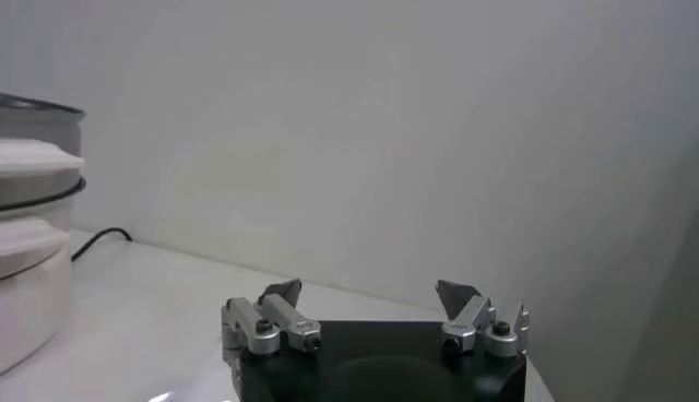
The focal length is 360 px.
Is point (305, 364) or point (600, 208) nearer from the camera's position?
point (305, 364)

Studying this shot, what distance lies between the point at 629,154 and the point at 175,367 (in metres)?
0.594

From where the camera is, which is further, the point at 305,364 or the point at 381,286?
the point at 381,286

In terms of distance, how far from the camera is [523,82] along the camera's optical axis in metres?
0.480

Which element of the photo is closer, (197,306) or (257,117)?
(197,306)

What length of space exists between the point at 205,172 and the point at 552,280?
0.549 meters

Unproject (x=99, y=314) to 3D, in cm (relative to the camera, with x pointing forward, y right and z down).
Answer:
(40.2, -28.4, 12.2)

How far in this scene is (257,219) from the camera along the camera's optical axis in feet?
1.884

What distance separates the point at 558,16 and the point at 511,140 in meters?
0.163

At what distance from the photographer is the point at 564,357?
1.761 ft

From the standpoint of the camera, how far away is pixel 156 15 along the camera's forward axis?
563 mm

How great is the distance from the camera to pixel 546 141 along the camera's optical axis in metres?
0.488

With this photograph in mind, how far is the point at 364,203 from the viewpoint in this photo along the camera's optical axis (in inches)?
21.38

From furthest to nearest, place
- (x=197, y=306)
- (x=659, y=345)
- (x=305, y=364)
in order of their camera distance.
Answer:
1. (x=659, y=345)
2. (x=197, y=306)
3. (x=305, y=364)

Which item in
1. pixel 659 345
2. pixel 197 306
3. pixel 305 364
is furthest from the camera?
pixel 659 345

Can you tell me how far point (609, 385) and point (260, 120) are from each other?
655mm

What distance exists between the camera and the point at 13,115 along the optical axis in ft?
0.829

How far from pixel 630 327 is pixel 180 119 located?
74.5 cm

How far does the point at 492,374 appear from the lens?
13.5 centimetres

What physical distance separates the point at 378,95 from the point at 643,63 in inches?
13.31

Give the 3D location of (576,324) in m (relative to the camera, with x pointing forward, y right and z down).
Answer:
(0.526, 0.326, 0.175)

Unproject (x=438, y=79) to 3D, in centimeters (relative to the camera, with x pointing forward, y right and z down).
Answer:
(49.6, 11.7, -17.3)

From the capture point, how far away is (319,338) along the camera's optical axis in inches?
5.83
